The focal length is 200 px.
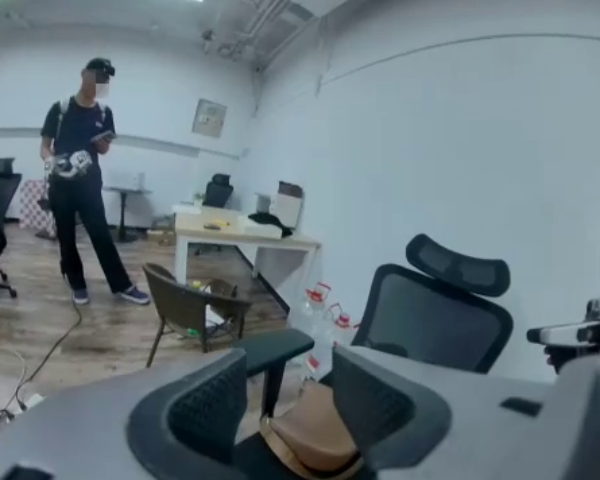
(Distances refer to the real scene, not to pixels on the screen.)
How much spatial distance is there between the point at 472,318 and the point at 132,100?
167.95 inches

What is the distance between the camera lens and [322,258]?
1.540 metres

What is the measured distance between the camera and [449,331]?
56.6 cm

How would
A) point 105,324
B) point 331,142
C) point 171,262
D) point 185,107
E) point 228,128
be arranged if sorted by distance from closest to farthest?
point 105,324
point 331,142
point 171,262
point 185,107
point 228,128

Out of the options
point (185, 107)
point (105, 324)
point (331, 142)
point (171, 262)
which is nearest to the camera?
point (105, 324)

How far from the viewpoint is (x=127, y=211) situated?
265.8 cm

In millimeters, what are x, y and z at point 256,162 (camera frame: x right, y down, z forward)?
(-619, -1136, 2825)

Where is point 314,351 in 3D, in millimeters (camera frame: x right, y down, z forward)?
(89, 626, 1057)

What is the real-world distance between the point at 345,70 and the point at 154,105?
2.878 m

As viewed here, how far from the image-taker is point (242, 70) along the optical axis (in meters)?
2.910

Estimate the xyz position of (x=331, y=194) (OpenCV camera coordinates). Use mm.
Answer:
(238, -346, 1534)

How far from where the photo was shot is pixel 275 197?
166.8 cm

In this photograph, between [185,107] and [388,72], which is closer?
[388,72]

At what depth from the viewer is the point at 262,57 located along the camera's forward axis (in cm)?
267.9

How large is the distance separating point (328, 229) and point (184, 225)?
39.11 inches

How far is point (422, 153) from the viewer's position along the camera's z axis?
966 mm

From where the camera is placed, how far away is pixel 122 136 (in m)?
2.317

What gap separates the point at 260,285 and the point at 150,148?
2.786 metres

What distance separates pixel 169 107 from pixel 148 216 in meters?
1.820

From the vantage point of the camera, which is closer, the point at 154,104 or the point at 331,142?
the point at 331,142

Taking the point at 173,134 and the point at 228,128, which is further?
the point at 228,128

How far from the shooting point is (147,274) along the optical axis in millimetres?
684

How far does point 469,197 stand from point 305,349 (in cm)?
93.5
